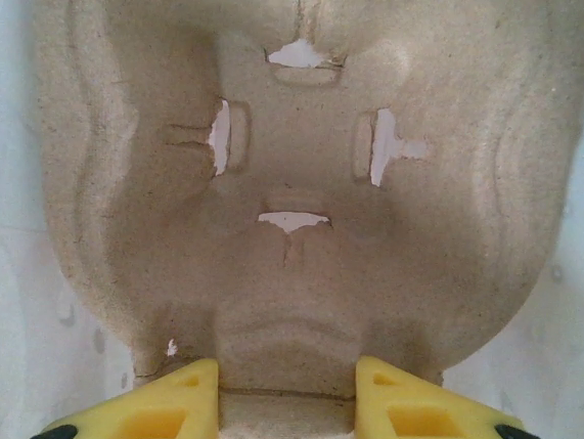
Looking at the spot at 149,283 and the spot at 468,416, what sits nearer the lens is the spot at 468,416.
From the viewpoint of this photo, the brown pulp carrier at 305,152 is 11cm away.
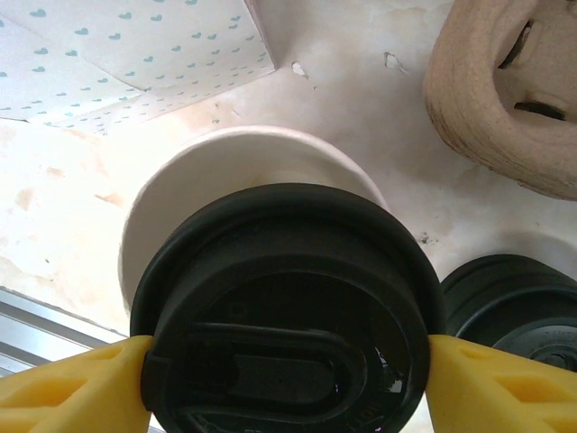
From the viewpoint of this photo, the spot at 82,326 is 24cm away.
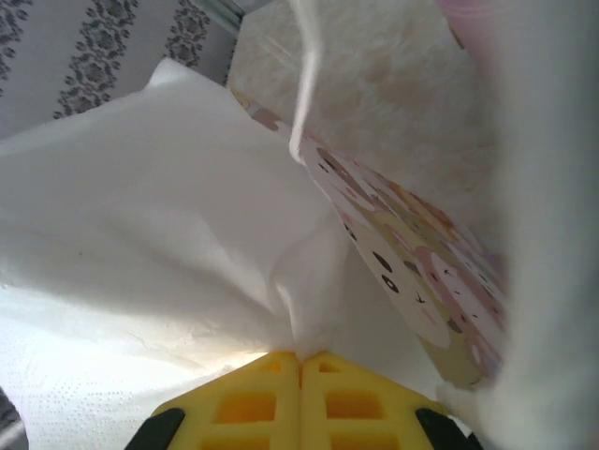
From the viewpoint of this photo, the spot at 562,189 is 30cm away.
